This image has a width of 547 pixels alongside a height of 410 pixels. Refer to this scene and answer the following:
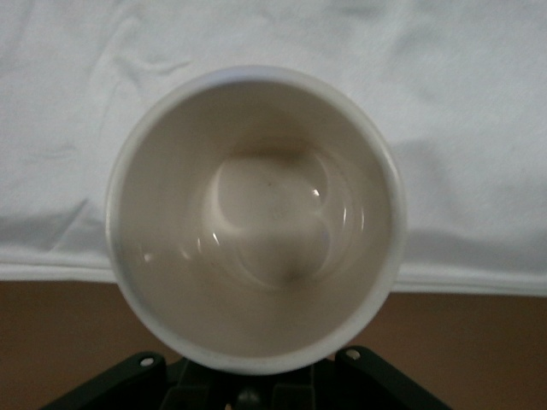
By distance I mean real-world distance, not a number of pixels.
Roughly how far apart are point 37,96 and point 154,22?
0.379 ft

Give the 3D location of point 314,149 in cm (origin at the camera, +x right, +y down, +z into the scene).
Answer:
(2.0, -2.9, 17.0)

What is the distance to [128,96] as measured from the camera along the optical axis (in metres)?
0.27

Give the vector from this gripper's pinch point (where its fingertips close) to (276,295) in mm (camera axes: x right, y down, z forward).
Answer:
(11, -12, 13)

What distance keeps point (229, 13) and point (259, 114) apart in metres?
0.17

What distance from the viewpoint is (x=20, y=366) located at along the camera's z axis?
0.904 feet

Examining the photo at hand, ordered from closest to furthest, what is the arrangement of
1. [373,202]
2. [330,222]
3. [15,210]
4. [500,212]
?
[373,202] → [330,222] → [500,212] → [15,210]

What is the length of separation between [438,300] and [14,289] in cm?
34.0

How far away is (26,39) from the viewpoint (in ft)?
0.90

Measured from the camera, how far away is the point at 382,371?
0.11 meters

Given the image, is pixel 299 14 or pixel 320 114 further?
pixel 299 14

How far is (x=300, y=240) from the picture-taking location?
7.10 inches

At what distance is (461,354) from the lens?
0.24m

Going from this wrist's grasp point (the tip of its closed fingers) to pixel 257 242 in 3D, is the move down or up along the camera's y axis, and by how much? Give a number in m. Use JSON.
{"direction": "up", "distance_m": 0.040}

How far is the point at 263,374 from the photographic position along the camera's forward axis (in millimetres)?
100

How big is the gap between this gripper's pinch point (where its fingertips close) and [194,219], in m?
0.06

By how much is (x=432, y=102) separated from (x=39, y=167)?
12.24 inches

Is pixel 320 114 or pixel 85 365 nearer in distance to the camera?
pixel 320 114

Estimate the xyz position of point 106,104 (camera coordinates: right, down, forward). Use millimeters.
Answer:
(-138, -83, 267)

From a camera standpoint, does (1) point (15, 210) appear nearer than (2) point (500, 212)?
No

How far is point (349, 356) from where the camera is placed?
113 millimetres

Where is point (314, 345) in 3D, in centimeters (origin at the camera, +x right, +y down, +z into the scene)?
(1.2, 4.4, 10.4)

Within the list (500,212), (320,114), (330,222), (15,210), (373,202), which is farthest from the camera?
(15,210)

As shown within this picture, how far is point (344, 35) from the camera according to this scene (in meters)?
0.25

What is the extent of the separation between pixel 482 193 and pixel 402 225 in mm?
156

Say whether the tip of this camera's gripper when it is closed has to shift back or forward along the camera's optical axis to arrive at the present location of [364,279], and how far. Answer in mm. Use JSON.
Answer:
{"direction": "back", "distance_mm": 39}

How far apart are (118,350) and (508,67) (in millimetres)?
369
